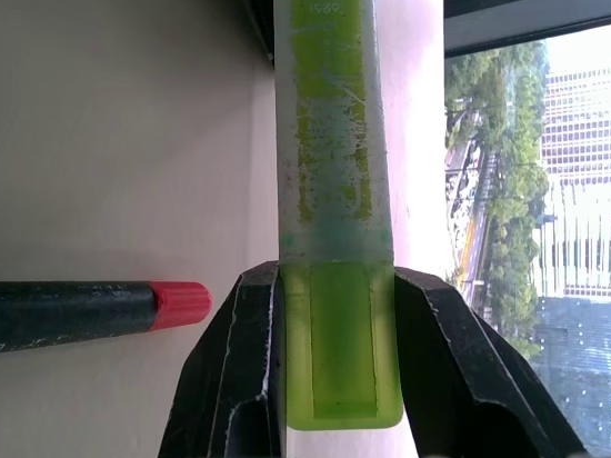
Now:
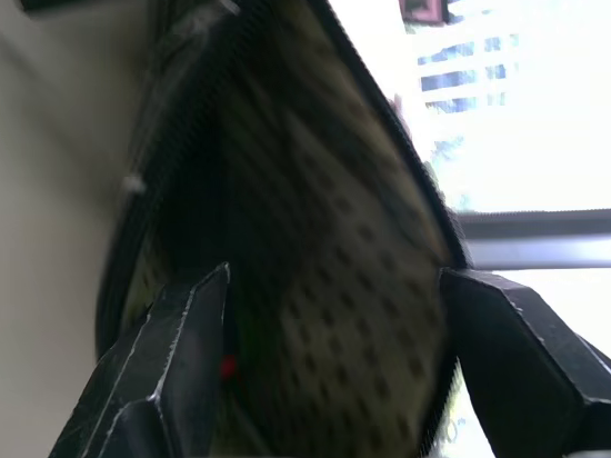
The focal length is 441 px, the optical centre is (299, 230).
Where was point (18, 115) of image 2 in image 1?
out of view
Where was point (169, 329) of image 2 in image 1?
on the gripper
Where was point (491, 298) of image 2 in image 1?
on the gripper
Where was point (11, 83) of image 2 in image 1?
out of view
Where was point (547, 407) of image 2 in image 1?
on the gripper
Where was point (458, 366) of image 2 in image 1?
on the gripper
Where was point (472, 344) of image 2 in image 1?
on the gripper
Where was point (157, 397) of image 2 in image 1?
on the gripper
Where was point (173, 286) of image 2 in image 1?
on the gripper
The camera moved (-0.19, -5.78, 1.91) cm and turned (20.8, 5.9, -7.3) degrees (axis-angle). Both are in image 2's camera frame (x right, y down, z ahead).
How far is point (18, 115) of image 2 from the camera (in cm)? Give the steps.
Match in image 1: out of view, so can't triangulate
Estimated depth ≈ 12.6 cm
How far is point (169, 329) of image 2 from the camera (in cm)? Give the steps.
Match in image 1: it moves with the camera, so can't triangulate
Estimated depth ≈ 6.8 cm
